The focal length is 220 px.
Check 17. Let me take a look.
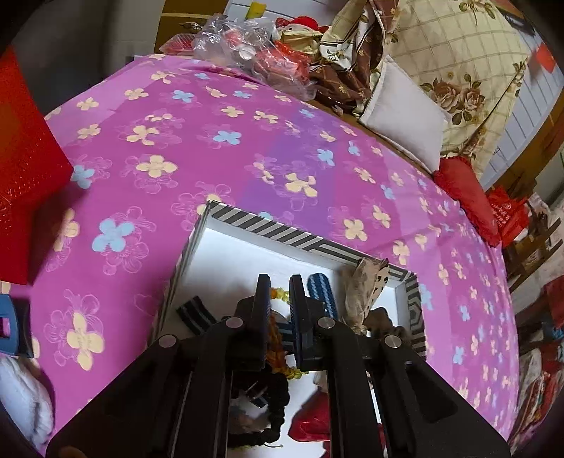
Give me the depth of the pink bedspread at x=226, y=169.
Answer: 23.7 centimetres
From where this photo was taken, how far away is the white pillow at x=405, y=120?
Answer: 62.5 centimetres
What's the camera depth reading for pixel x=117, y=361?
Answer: 9.8 centimetres
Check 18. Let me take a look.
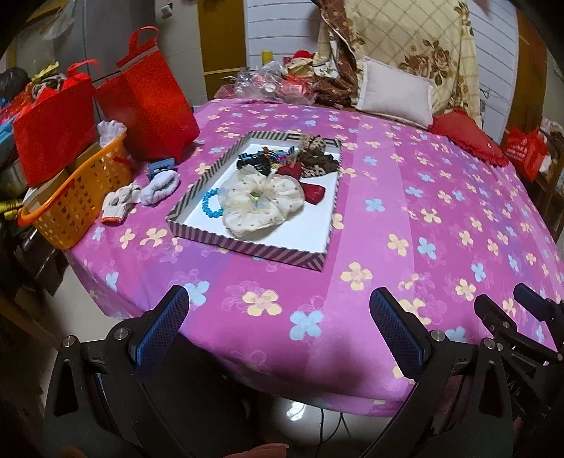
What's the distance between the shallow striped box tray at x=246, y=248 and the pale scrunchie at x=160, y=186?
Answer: 22.8 centimetres
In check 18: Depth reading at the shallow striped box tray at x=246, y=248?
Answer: 26.9 centimetres
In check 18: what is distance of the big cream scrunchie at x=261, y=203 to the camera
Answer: 30.7 centimetres
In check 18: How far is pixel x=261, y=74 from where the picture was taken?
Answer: 90.3 centimetres
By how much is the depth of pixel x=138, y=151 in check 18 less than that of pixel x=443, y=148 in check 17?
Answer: 28.5 centimetres
